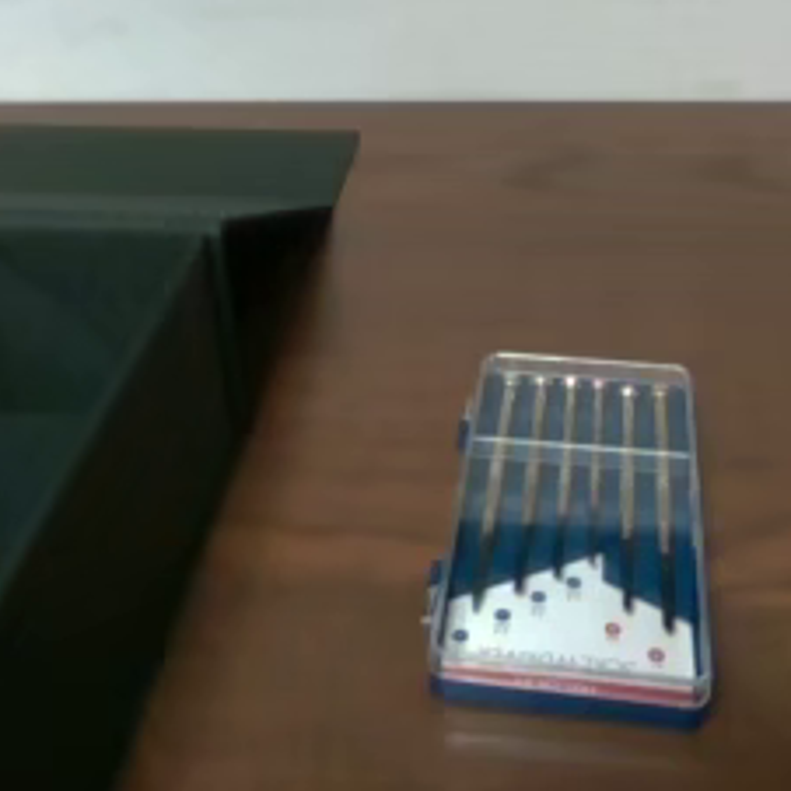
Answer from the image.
> Want the screwdriver-bit case located at x=572, y=575 farther from the image centre? Push it from which side, right or left?
left
> If a spotlight crossed the photo starting at the left edge, would it light the screwdriver-bit case located at x=572, y=575 before or after lighting the centre?
after
